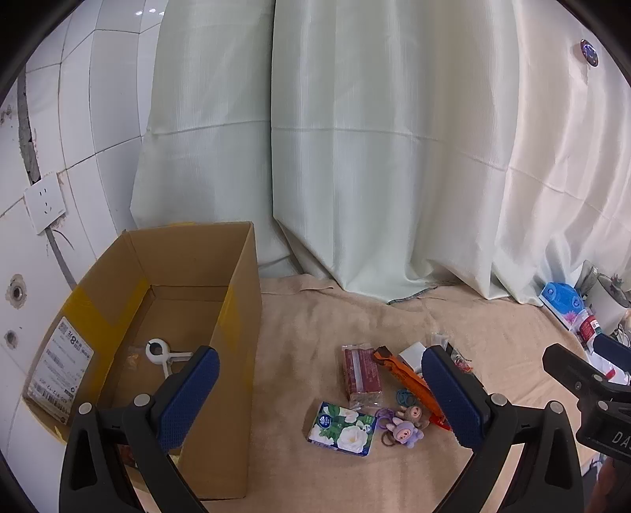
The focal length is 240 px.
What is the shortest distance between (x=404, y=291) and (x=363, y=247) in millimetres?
128

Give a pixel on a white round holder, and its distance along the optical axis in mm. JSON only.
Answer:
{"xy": [159, 351], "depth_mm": 319}

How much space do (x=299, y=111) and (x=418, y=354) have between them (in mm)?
376

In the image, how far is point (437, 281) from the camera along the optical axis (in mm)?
477

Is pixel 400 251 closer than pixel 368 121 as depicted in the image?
No

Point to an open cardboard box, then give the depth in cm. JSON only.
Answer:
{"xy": [236, 315], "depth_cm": 23.9}

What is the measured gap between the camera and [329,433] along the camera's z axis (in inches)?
9.27

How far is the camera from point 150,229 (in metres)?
0.32

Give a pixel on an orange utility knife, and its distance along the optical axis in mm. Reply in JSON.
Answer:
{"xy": [410, 381], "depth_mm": 280}

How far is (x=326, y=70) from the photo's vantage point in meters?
0.23

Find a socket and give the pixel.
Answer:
[43,205]

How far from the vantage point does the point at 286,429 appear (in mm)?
262

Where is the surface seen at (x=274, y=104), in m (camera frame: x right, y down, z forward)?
(-0.057, -0.216, 0.249)

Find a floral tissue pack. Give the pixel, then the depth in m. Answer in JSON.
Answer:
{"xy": [342, 429], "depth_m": 0.240}

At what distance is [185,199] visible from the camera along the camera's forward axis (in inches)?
12.10

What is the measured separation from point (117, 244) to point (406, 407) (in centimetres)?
51.6

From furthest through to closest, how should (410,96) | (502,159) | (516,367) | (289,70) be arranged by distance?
(516,367) > (410,96) > (502,159) > (289,70)

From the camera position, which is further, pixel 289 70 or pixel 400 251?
pixel 400 251

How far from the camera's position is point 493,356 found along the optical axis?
0.34 m

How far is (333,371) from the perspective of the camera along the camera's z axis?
333mm

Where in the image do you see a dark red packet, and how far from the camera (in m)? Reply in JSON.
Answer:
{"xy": [362, 376], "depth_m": 0.291}

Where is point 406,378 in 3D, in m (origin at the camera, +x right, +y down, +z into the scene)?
(0.114, 0.136, 0.285)

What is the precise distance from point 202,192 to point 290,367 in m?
0.29
